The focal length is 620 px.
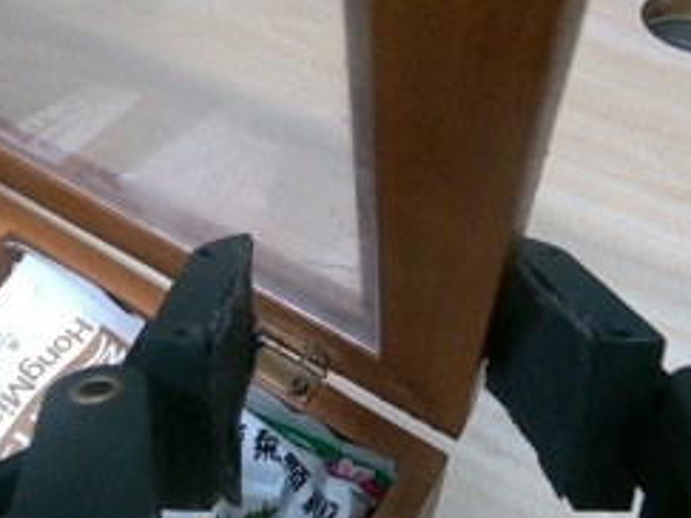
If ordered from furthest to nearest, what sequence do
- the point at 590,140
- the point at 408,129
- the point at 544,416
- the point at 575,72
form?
the point at 575,72, the point at 590,140, the point at 544,416, the point at 408,129

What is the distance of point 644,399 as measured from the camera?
7.2 cm

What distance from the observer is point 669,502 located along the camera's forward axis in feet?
0.22

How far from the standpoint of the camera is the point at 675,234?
21.0 centimetres

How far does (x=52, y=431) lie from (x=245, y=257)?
0.130ft

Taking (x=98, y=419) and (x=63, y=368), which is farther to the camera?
(x=63, y=368)

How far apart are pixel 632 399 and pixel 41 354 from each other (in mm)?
134

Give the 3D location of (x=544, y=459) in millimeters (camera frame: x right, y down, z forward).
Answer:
(26, 26, 82)

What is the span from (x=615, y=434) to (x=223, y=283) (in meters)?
0.05

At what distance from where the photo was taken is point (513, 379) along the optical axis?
8.9 centimetres

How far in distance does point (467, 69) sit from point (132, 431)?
0.05 metres

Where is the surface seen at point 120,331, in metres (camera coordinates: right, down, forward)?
(-0.056, 0.018, 0.151)

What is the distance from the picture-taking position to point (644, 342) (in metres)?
0.07

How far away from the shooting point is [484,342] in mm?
86

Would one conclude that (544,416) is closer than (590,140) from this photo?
Yes

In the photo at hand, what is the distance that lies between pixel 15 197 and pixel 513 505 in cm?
16.5

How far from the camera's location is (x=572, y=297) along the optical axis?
78mm

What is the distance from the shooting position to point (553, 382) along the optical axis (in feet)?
0.26

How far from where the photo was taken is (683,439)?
0.207 feet

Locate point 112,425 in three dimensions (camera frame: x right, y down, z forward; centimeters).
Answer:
(-2.3, 1.6, 6.1)

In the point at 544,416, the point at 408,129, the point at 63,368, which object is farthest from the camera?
the point at 63,368

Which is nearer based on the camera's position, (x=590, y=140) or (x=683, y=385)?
(x=683, y=385)
